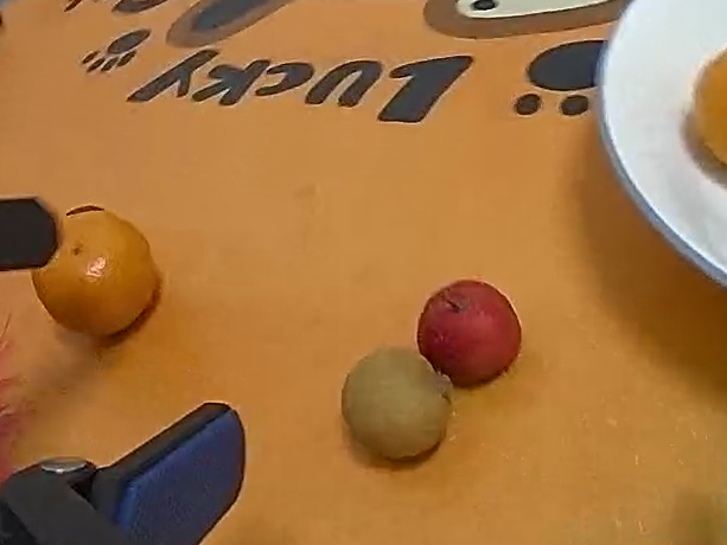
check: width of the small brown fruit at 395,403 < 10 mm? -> Nope.
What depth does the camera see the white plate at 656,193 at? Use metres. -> 0.209 m.
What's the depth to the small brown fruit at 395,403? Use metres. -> 0.207 m.
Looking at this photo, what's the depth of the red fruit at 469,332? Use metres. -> 0.219 m.
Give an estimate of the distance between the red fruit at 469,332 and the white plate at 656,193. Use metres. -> 0.058 m.
